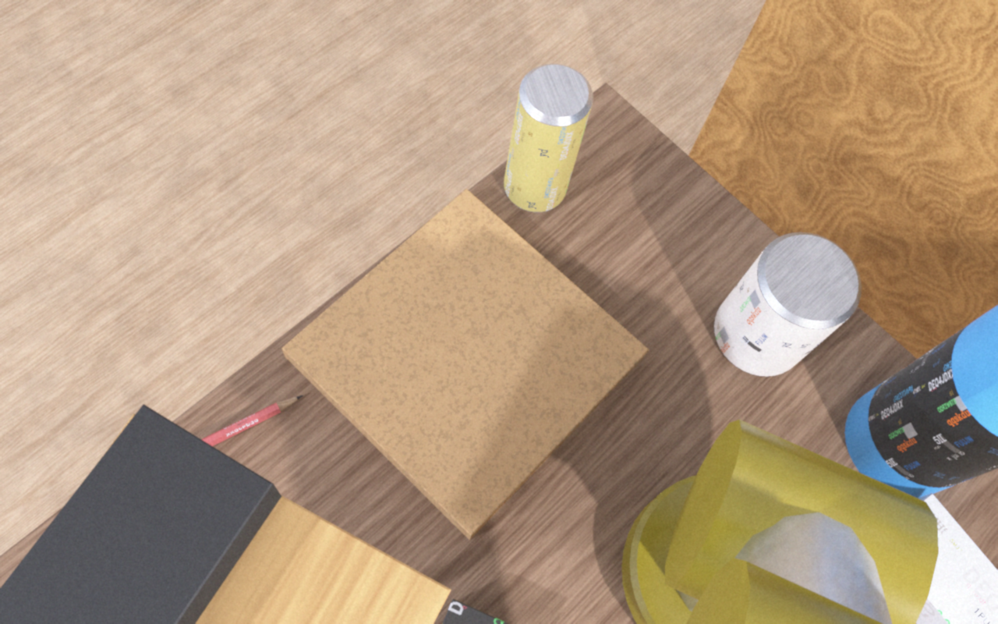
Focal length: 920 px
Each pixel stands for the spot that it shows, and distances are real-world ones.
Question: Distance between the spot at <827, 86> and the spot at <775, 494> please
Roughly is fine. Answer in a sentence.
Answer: The Euclidean distance from the spot at <827, 86> to the spot at <775, 494> measures 72 cm.

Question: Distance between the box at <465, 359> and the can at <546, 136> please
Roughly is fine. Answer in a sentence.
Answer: The Euclidean distance from the box at <465, 359> to the can at <546, 136> measures 17 cm.

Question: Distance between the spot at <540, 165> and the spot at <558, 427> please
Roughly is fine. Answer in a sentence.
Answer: The Euclidean distance from the spot at <540, 165> to the spot at <558, 427> measures 20 cm.

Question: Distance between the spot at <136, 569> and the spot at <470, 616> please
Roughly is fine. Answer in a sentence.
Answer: The Euclidean distance from the spot at <136, 569> to the spot at <470, 616> measures 27 cm.

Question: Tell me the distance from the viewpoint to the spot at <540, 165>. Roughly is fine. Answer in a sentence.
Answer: The distance from the camera to the spot at <540, 165> is 70 cm.

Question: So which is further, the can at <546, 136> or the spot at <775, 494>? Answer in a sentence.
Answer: From the camera's viewpoint, the farther of the can at <546, 136> and the spot at <775, 494> is the can at <546, 136>.

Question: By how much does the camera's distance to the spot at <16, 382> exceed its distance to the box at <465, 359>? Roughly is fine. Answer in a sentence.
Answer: Subtracting the depth of the box at <465, 359> from that of the spot at <16, 382> gives 75 cm.

